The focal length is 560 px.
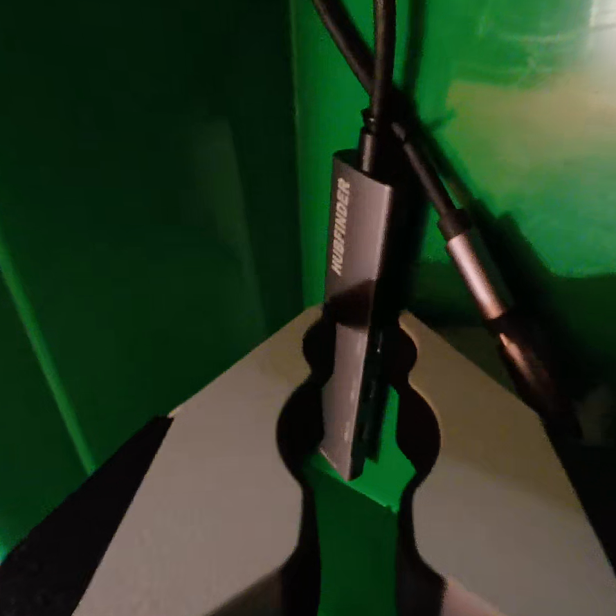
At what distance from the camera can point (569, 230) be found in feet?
0.374

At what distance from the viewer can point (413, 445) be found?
4.06 inches

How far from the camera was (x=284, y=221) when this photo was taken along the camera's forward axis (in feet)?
0.521

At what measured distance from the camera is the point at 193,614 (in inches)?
2.48

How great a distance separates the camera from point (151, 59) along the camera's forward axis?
0.381 feet

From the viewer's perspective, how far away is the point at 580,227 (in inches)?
4.42

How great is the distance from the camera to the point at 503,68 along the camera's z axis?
111 mm
